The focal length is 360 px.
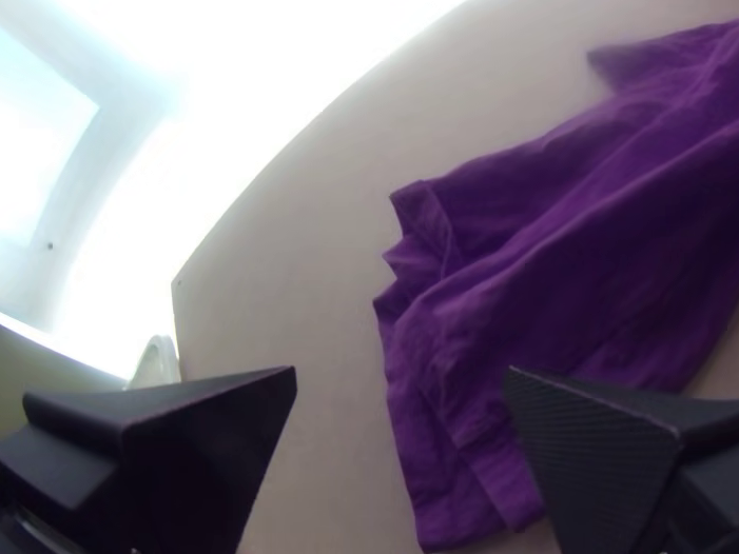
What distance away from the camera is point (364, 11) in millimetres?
466

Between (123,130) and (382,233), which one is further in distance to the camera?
(123,130)

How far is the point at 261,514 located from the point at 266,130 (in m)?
0.53

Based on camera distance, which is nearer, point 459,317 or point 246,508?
point 246,508

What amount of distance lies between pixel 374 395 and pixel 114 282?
597 mm

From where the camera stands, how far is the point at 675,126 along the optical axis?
130 millimetres

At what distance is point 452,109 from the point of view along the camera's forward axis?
11.92 inches

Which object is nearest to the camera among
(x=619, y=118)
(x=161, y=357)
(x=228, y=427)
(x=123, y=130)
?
(x=228, y=427)

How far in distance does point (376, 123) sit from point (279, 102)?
25.1 centimetres

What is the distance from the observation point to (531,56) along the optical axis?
0.28m

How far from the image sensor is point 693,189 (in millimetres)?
124

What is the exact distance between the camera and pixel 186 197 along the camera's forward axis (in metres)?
0.55

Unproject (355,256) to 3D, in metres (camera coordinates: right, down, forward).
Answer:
(-0.011, -0.016, 0.286)

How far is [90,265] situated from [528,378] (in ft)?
2.31

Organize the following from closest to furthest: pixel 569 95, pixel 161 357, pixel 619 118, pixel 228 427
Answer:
pixel 228 427 → pixel 619 118 → pixel 569 95 → pixel 161 357

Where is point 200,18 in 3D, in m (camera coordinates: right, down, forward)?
(-0.250, -0.369, 0.382)

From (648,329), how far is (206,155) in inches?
23.42

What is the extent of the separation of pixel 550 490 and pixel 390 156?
297 mm

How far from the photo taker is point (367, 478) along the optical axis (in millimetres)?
199

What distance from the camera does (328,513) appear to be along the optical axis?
0.660ft

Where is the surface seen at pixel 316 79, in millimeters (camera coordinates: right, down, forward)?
(-89, -314, 516)

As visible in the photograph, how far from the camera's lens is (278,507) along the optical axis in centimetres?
22.3

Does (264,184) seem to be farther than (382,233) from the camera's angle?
Yes
